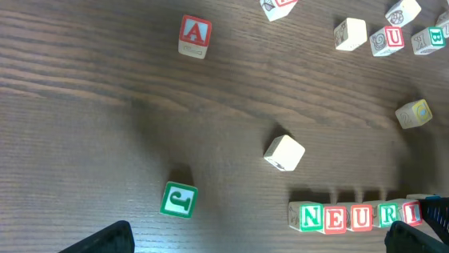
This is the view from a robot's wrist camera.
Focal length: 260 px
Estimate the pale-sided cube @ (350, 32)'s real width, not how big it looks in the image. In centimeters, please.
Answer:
4.2 centimeters
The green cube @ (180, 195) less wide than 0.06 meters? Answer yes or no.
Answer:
yes
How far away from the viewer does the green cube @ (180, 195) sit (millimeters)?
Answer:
248 millimeters
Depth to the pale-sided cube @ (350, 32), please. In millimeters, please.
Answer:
334 millimeters
